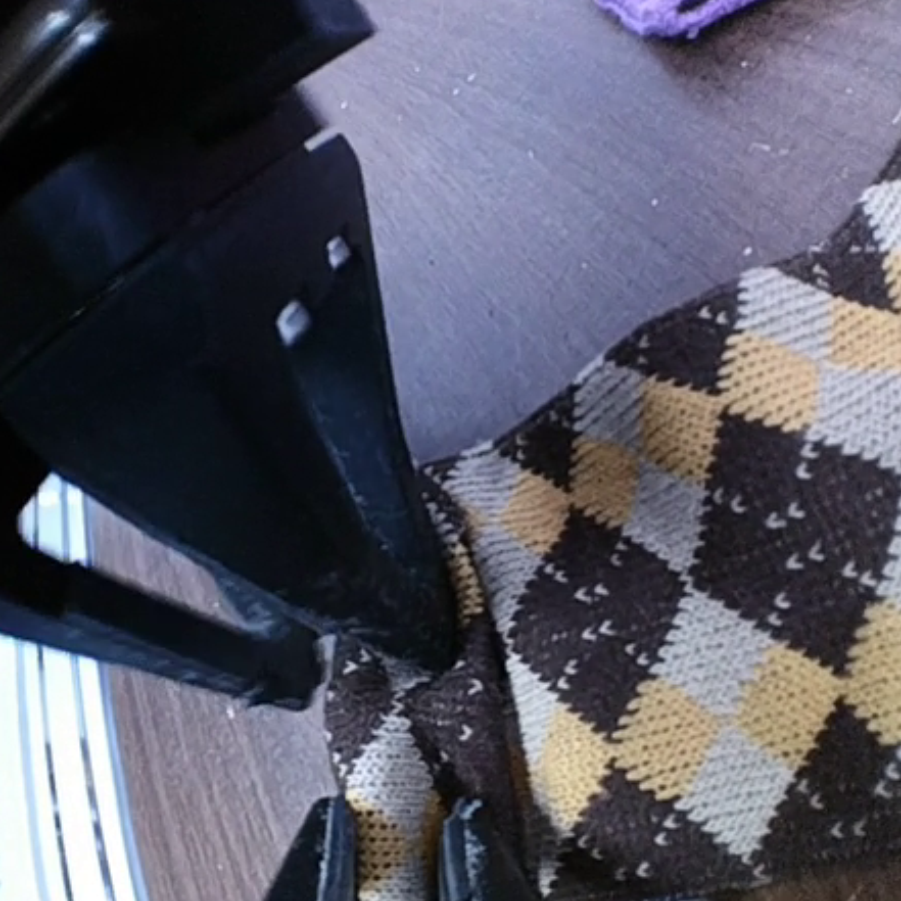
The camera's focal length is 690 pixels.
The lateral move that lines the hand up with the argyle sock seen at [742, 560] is 4cm right.
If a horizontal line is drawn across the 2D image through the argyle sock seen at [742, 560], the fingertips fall below it.
